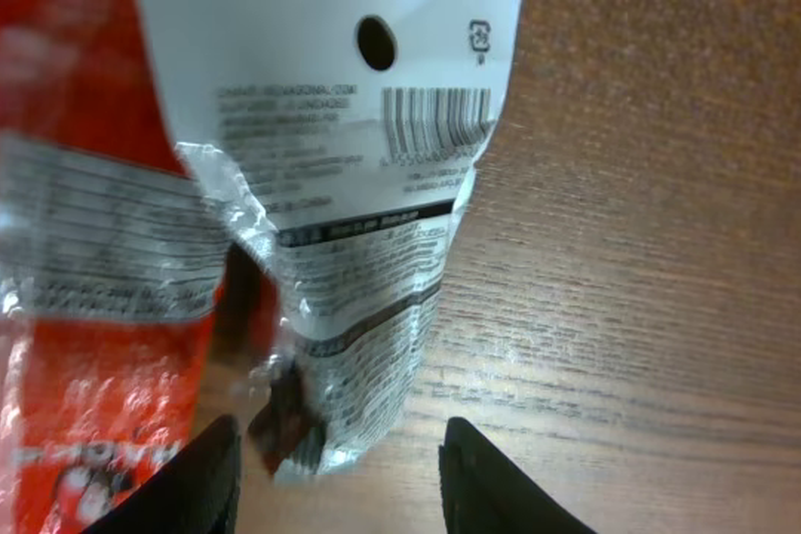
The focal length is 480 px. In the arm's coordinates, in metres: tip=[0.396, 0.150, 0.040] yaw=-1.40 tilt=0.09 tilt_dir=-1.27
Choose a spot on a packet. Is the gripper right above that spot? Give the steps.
Packet: pixel (393, 67)
Where the gripper would land: (336, 434)
Offset right in the picture ≈ 0.010 m
Offset up in the picture ≈ 0.068 m
Picture right, in the arm's axes = (cos(yaw), sin(yaw)) = (cos(-1.40), sin(-1.40)) = (0.170, -0.985)
Picture up, in the arm's axes = (-sin(yaw), cos(yaw)) = (0.985, 0.170)
Move = offset right * picture right + offset up * picture up = 0.010 * (0.170, -0.985) + 0.068 * (0.985, 0.170) = (0.069, 0.002) m
New position = tip + move = (0.396, 0.150) + (0.069, 0.002) = (0.465, 0.152) m
Length of the move = sqrt(0.069^2 + 0.002^2) = 0.069 m
Lined up (within 0.02 m)? 0.069 >= 0.02, so no
